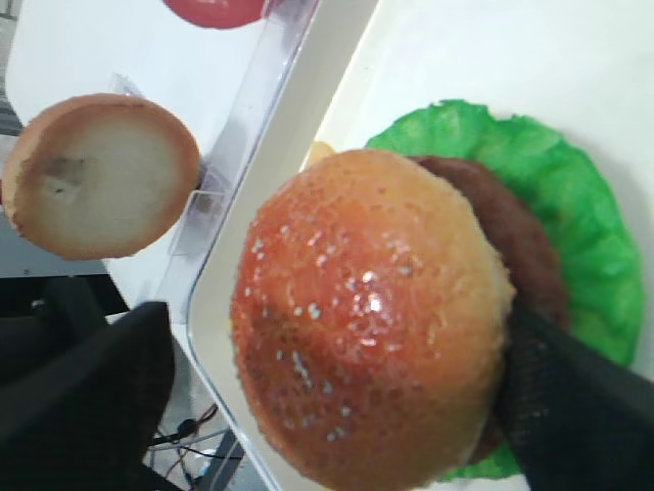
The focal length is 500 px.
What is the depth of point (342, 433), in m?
0.102
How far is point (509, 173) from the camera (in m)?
0.150
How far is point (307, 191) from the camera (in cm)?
11.3
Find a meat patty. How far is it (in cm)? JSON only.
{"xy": [509, 225], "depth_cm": 13.2}
